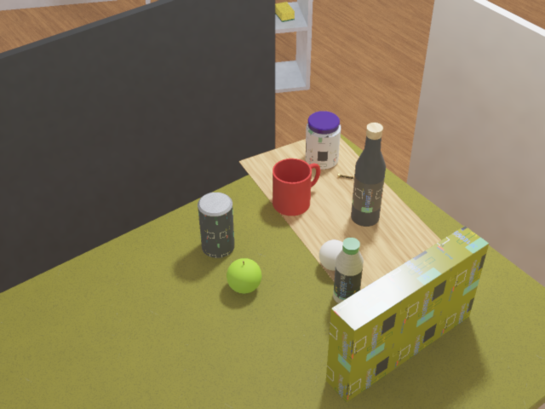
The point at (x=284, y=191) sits 1.54 meters from the camera.
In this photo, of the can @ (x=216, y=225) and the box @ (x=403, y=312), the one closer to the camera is the box.
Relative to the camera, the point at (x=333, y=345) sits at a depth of 1.20 meters.
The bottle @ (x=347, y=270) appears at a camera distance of 1.34 meters.
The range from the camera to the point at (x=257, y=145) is 2.05 meters.
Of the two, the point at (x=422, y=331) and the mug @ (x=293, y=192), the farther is the mug @ (x=293, y=192).
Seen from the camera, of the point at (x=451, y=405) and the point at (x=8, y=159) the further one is the point at (x=8, y=159).
